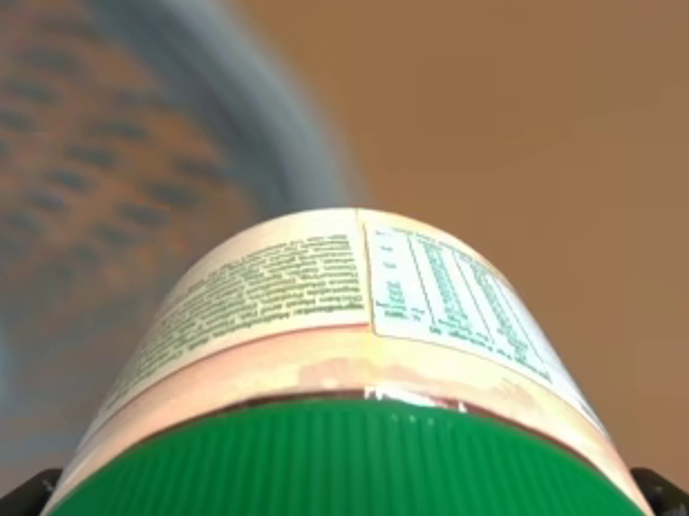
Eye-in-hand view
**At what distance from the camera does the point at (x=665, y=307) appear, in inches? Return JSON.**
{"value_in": 24.1}

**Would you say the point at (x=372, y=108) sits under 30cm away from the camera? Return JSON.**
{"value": false}

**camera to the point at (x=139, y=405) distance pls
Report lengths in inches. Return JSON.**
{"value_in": 3.0}

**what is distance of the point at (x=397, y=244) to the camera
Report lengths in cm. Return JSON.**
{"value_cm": 10.6}

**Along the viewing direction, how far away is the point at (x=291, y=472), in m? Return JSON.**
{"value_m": 0.061}

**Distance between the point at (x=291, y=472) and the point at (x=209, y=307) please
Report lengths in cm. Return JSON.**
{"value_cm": 3.8}

